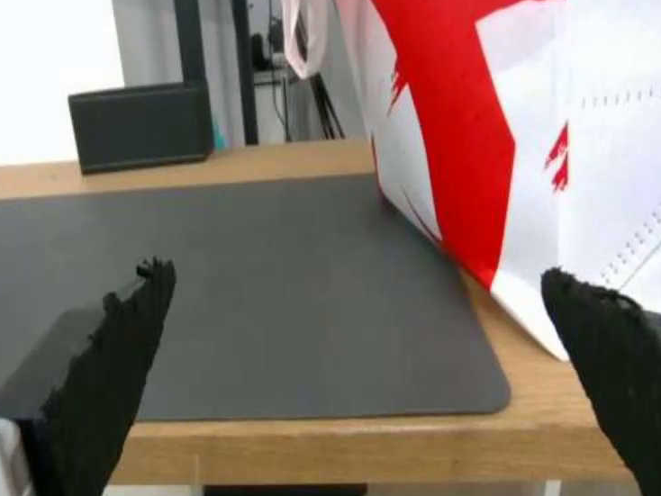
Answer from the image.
Question: If you measured from the camera, would the point at (91, 347) or the point at (507, 189) be closer?
1. the point at (507, 189)
2. the point at (91, 347)
Answer: 2

Question: Please tell me the depth of the point at (606, 401) as seen from the camera.
1. 10 centimetres
2. 6 centimetres
3. 15 centimetres
4. 24 centimetres
Answer: 1

Question: How far away does the point at (633, 257) sit from the point where this was shot?
1. 22 centimetres
2. 12 centimetres
Answer: 1

Question: Distance of the point at (54, 38) from the lens?
1. 82 centimetres
2. 853 centimetres
3. 179 centimetres
4. 391 centimetres
Answer: 1

Question: Compute the depth of the point at (244, 247) in camera coordinates.
1. 69 centimetres
2. 19 centimetres
3. 36 centimetres
Answer: 3

